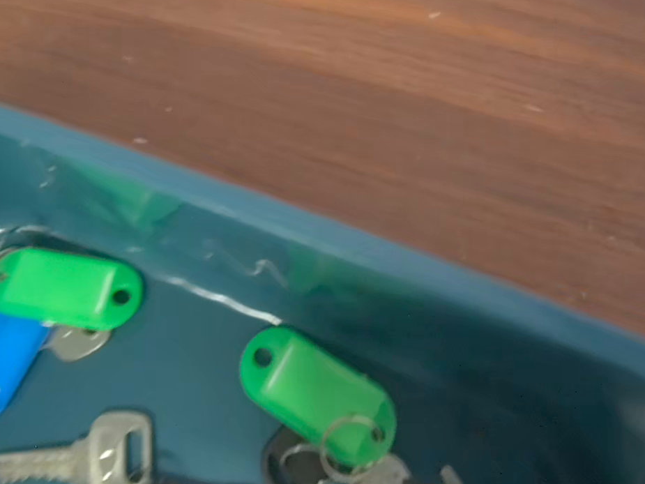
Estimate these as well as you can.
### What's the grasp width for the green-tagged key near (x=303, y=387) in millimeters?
23

